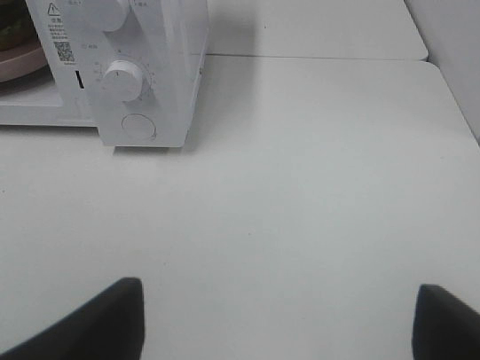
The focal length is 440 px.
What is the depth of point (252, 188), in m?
0.493
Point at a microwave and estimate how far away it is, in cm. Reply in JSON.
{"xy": [109, 66], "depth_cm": 43.8}
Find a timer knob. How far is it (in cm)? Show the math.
Pixel: (122, 80)
Edge pixels: (115, 98), (133, 63)
Span in pixels = √((133 − 115)² + (98 − 63)²) = 39 px
Real span ≈ 4.0 cm
Depth = focal length × real span ÷ span in pixels = 440 × 4.0 ÷ 39 = 45.1 cm
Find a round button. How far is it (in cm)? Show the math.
Pixel: (107, 15)
Edge pixels: (83, 15), (127, 15)
Span in pixels = 127 − 83 = 44 px
Real span ≈ 3.7 cm
Depth = focal length × real span ÷ span in pixels = 440 × 3.7 ÷ 44 = 37.0 cm
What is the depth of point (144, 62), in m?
0.436
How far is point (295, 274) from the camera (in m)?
0.416
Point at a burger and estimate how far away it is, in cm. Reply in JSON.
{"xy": [16, 26], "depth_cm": 54.2}
